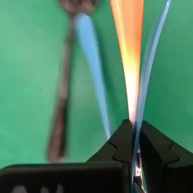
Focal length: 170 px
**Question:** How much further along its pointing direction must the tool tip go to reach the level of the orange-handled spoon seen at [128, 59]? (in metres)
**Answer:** 0.035 metres

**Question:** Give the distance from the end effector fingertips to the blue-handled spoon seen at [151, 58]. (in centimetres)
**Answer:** 5.7 centimetres

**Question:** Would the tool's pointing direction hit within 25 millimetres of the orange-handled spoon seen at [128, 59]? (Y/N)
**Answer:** N

